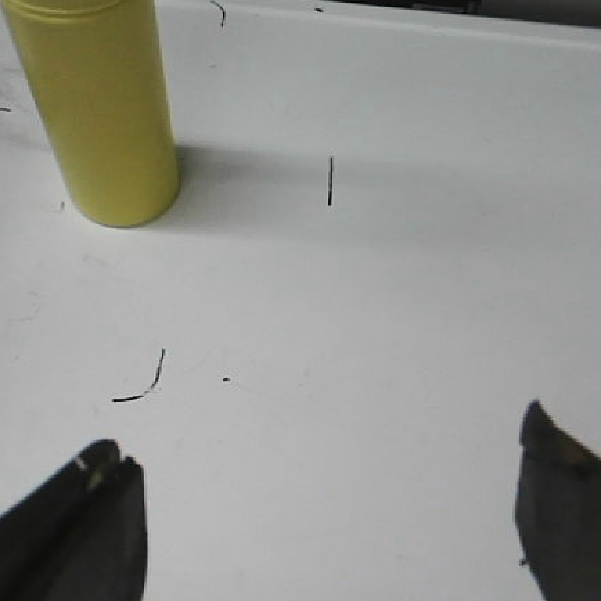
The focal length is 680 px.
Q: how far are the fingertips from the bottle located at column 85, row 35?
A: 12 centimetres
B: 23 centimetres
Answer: B
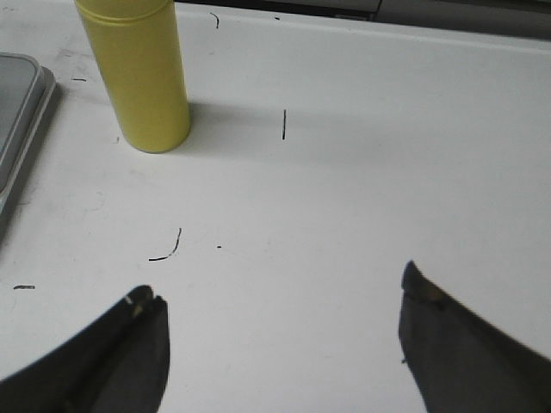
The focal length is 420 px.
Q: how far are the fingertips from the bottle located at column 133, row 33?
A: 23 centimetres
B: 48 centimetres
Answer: A
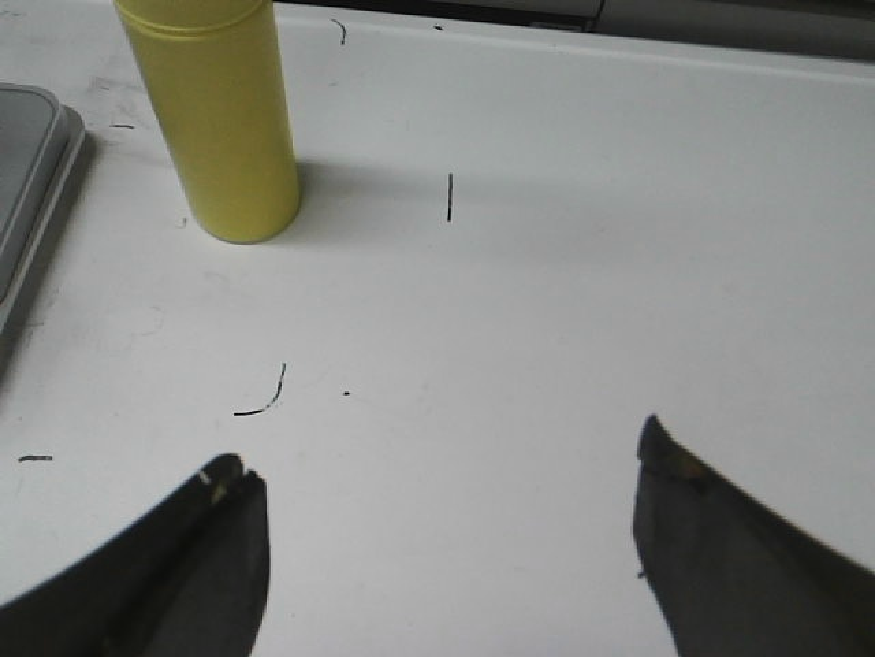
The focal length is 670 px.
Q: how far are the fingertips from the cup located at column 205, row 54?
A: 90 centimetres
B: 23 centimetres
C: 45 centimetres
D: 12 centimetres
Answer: B
